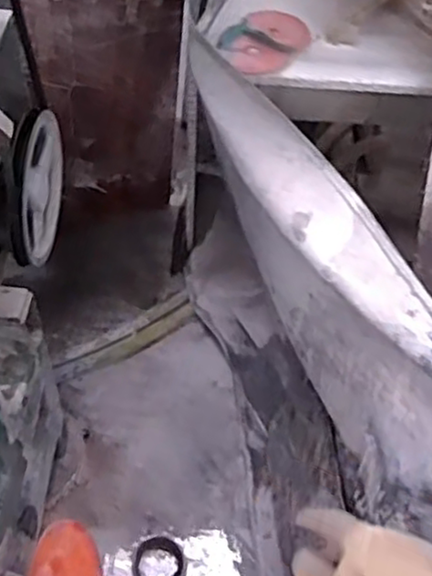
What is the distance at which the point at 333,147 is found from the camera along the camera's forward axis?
4.849ft

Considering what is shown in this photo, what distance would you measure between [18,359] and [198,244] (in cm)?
61.6

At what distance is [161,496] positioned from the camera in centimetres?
119.1

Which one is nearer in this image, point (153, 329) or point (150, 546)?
point (150, 546)

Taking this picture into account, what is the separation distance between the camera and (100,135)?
50.77 inches

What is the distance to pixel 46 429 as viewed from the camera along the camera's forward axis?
1.068 meters

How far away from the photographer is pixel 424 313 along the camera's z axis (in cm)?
71.4

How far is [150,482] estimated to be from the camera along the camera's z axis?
1204mm

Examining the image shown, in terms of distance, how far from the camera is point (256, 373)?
1.320 m

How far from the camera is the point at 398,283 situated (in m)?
0.736

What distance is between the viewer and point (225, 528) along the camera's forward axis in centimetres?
119.6

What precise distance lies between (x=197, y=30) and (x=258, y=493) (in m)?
0.787

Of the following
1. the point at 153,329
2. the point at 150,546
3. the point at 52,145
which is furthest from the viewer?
the point at 153,329

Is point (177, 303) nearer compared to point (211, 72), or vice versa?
point (211, 72)

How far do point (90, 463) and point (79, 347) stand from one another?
0.715ft

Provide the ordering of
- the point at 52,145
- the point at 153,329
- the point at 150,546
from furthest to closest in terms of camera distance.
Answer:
1. the point at 153,329
2. the point at 150,546
3. the point at 52,145

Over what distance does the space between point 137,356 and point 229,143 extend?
0.614 meters

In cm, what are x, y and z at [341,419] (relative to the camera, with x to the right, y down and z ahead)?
(18.2, 19.4, 105.1)

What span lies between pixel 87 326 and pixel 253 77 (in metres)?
0.712

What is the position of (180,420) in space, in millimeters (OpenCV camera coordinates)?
(-68, 245, 1285)

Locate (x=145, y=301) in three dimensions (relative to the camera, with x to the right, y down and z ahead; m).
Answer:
(-0.150, 0.027, 1.433)

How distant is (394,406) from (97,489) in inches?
22.63

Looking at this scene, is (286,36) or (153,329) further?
(153,329)
